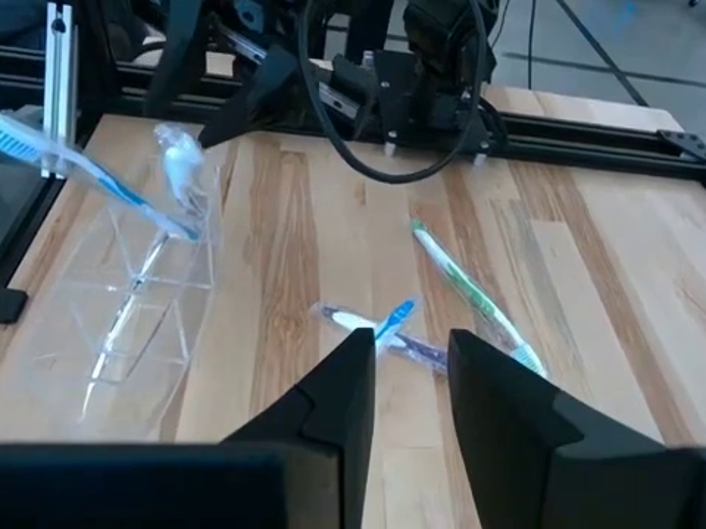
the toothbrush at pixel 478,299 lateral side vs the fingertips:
right
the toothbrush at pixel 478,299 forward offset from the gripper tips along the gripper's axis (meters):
0.282
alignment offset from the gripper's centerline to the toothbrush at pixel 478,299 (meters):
0.087 to the right; 0.116 down
